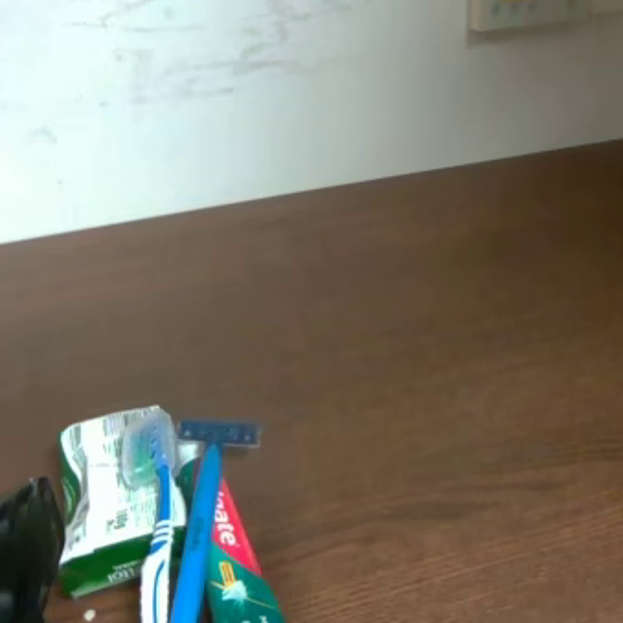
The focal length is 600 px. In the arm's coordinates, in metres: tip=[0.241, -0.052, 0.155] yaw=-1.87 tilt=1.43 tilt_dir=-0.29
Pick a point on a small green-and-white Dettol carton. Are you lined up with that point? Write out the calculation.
Small green-and-white Dettol carton: at (113, 509)
Where the gripper would land, going straight down: below the image
Error right in the image ≈ -0.114 m
Error up in the image ≈ 0.111 m
Image right, in the arm's axes = (cos(yaw), sin(yaw)) = (cos(-1.87), sin(-1.87)) = (-0.295, -0.956)
Image up, in the arm's axes = (-sin(yaw), cos(yaw)) = (0.956, -0.295)
Move = error right * image right + error up * image up = -0.114 * (-0.295, -0.956) + 0.111 * (0.956, -0.295) = (0.140, 0.076) m
Target = tip + move = (0.241, -0.052) + (0.140, 0.076) = (0.381, 0.024) m
Length of the move = sqrt(0.140^2 + 0.076^2) = 0.159 m
Lined up (within 0.02 m)? 0.159 >= 0.02, so no
